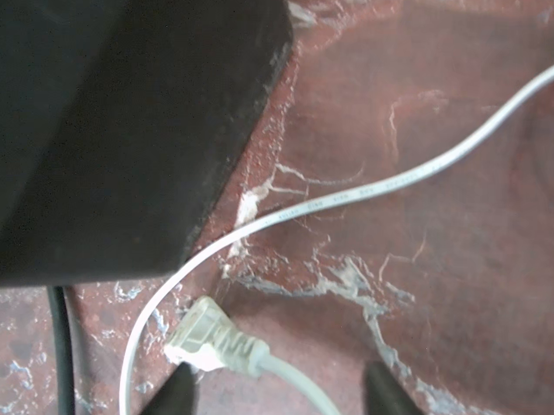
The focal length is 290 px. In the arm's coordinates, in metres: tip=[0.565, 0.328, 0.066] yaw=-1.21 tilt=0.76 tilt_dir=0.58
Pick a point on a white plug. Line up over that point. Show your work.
White plug: at (212, 340)
Spot straight below the gripper: (300, 354)
Error right in the image ≈ -0.031 m
Error up in the image ≈ 0.008 m
Image right, in the arm's axes = (cos(yaw), sin(yaw)) = (cos(-1.21), sin(-1.21)) = (0.353, -0.936)
Image up, in the arm's axes = (-sin(yaw), cos(yaw)) = (0.936, 0.353)
Move = error right × image right + error up × image up = -0.031 × (0.353, -0.936) + 0.008 × (0.936, 0.353) = (-0.003, 0.032) m
Goal = tip + move = (0.565, 0.328) + (-0.003, 0.032) = (0.562, 0.360) m
Length of the move = √((-0.003)² + 0.032²) = 0.032 m
Lined up to begin with (within 0.02 m)? 0.032 ≥ 0.02, so no
